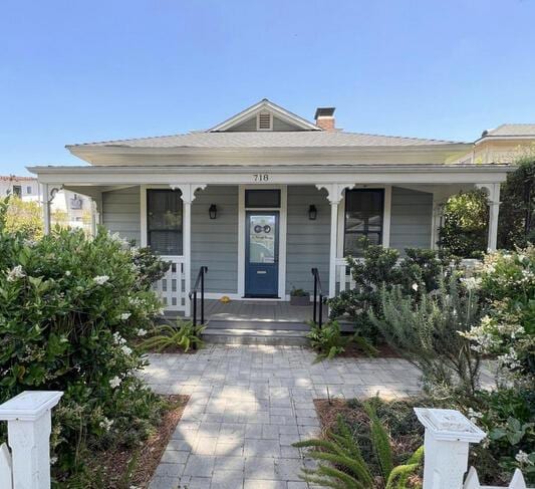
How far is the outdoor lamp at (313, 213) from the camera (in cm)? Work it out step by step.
Edge pixels: (312, 204), (312, 220)
True span ≈ 37.4 cm
Span in pixels = 220 - 204 = 16 px
Focal length ≈ 310 px
Depth = focal length × true span / span in pixels = 310 × 37.4 / 16 = 724.6 cm
